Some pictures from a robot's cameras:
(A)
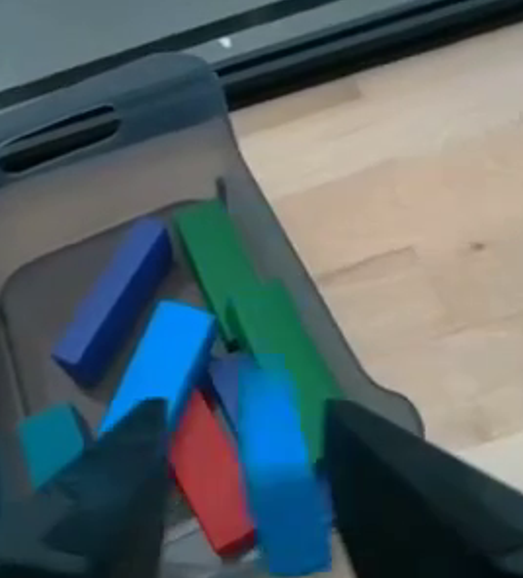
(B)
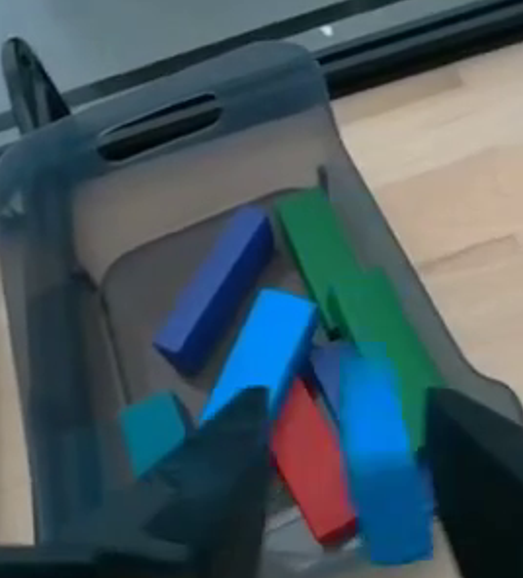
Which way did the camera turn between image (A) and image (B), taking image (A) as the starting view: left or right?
left
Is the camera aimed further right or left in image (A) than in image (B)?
right
